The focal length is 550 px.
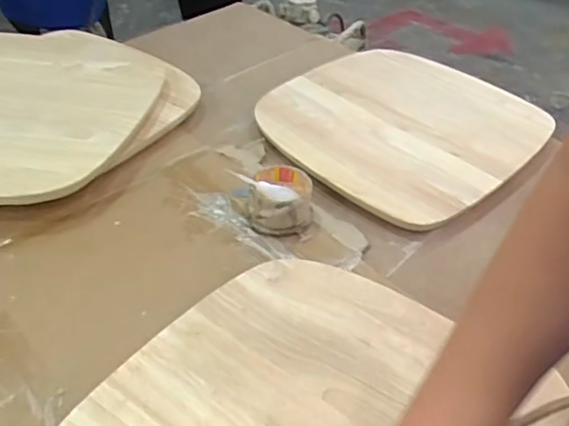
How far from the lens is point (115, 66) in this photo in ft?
3.193

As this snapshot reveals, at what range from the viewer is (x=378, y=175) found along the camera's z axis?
81.2 cm

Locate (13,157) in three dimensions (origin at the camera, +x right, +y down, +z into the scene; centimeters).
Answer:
(-35.6, -7.3, 75.5)

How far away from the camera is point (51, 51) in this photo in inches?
39.77

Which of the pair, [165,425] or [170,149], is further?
[170,149]

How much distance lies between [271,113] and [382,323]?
0.437m

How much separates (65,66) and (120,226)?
1.254 feet

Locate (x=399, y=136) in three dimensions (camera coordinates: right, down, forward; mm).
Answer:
(189, -126, 900)

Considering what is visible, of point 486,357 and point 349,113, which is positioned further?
point 349,113

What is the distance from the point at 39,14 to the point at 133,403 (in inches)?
50.19

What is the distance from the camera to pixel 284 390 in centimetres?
53.9

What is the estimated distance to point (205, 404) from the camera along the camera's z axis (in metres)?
0.529

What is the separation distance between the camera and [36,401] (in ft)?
1.844

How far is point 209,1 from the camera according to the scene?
2668mm

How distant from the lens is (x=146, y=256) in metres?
0.706

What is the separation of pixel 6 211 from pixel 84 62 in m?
0.334

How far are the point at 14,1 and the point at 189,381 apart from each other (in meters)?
1.269

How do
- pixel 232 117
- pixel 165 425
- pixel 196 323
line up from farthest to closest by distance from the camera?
pixel 232 117, pixel 196 323, pixel 165 425

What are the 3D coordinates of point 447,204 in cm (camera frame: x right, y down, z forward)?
(22.7, -1.2, 75.8)

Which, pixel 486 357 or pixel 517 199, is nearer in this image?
pixel 486 357

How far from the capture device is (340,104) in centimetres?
94.2

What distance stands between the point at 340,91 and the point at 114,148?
400mm

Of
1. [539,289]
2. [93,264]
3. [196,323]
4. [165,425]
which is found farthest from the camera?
[93,264]
